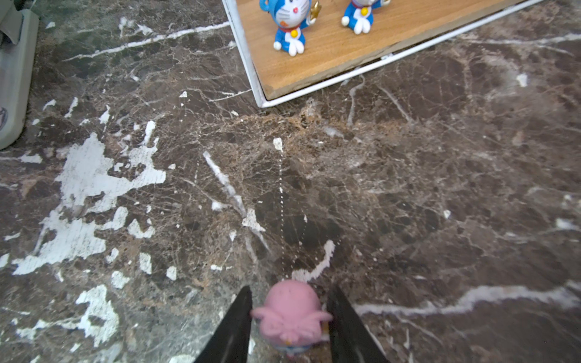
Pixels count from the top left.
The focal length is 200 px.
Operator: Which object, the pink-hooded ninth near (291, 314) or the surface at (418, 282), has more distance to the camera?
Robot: The more distant is the surface at (418, 282).
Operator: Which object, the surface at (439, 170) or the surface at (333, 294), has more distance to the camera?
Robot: The more distant is the surface at (439, 170).
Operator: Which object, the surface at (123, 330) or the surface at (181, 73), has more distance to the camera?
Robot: The more distant is the surface at (181, 73).
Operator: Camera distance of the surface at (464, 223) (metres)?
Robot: Approximately 0.129 metres.
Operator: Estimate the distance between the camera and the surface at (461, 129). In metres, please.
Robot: I'd estimate 0.146 metres.
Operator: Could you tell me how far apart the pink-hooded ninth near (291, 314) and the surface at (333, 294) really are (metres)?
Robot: Best guess: 0.019 metres.
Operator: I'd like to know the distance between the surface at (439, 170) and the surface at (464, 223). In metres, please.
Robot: Close to 0.035 metres.
